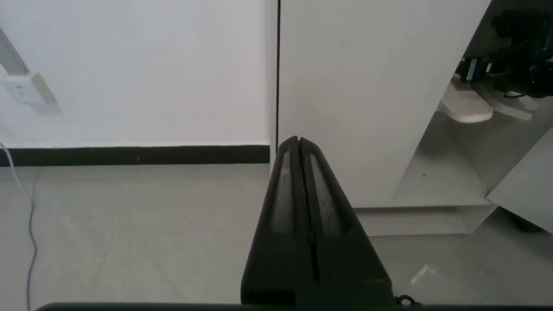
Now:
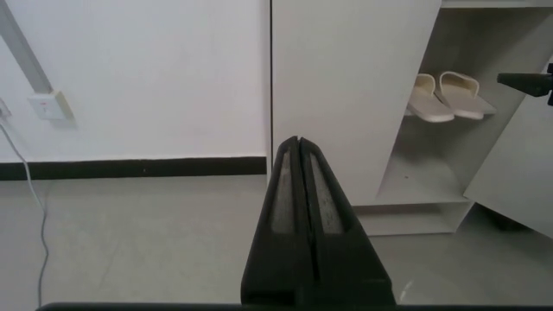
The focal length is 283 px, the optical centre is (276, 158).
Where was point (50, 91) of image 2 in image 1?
[26, 72]
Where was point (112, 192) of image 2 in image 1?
[104, 181]
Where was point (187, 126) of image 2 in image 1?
[183, 112]
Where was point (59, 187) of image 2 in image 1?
[47, 174]
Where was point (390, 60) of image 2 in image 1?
[427, 51]
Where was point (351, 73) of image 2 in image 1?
[376, 66]
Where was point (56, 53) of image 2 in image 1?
[27, 27]
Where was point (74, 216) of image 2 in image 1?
[64, 208]
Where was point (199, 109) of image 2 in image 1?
[195, 93]
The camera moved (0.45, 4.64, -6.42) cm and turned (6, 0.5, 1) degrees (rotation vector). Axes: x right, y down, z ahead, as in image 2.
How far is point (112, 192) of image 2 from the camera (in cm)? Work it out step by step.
Match in image 1: (104, 181)
Lens distortion: small
Corrected for the turn = (104, 181) rotated by (-6, -0.5, -1) degrees = (99, 215)
Disparity in y = 215 - 192 = 23 px
Pixels from centre = 215 - 158 = 57 px
Depth = (focal length * move down - pixels from centre * move ahead) / disparity = (283 * 4.64 - 57 * (-6.42)) / 23 = (1313.12 - (-365.94)) / 23 = 1679.06 / 23 = 73.0 cm
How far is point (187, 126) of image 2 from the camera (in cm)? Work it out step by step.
Match in image 1: (183, 112)
Lens distortion: small
Corrected for the turn = (183, 112) rotated by (-6, -0.5, -1) degrees = (181, 144)
Disparity in y = 144 - 126 = 18 px
Pixels from centre = 144 - 158 = -14 px
Depth = (focal length * move down - pixels from centre * move ahead) / disparity = (283 * 4.64 - (-14) * (-6.42)) / 18 = (1313.12 - 89.88) / 18 = 1223.24 / 18 = 68.0 cm
